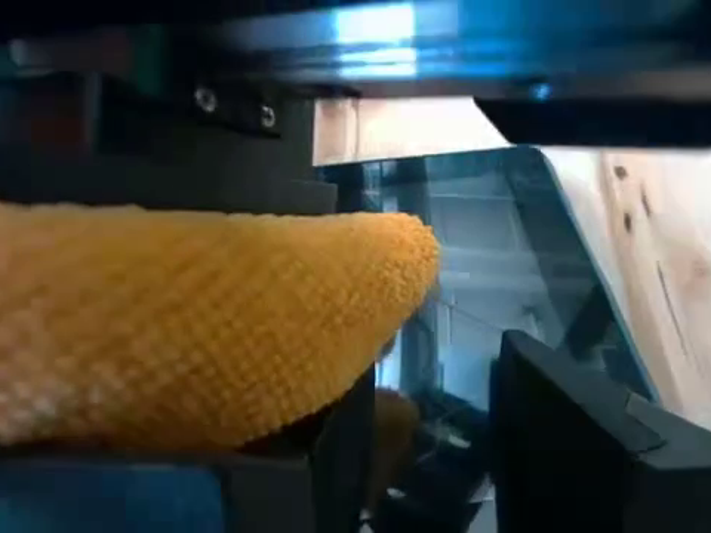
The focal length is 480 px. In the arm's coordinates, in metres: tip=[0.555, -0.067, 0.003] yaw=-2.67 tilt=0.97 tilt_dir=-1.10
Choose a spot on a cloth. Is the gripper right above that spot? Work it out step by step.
Cloth: at (128, 327)
Spot straight below the gripper: (432, 367)
Gap right in the image ≈ -0.038 m
Gap up in the image ≈ -0.023 m, ignoring height (the point only appears above the landing spot because of the viewpoint)
Image right, in the arm's axes = (cos(yaw), sin(yaw)) = (cos(-2.67), sin(-2.67)) = (-0.891, -0.454)
Image up, in the arm's axes = (-sin(yaw), cos(yaw)) = (0.454, -0.891)
Move = gap right * image right + gap up * image up = -0.038 * (-0.891, -0.454) + (-0.023) * (0.454, -0.891) = (0.023, 0.038) m
Goal = tip + move = (0.555, -0.067) + (0.023, 0.038) = (0.578, -0.029) m
Length of the move = sqrt(0.023^2 + 0.038^2) = 0.044 m
Lined up (within 0.02 m)? 0.044 >= 0.02, so no
